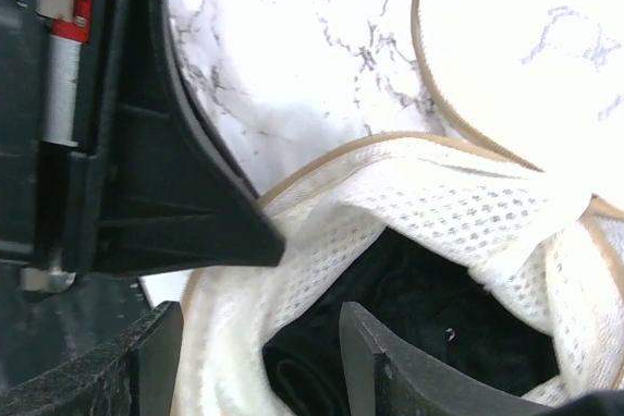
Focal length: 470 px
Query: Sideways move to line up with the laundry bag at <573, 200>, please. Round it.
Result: Best guess: 10 centimetres right.
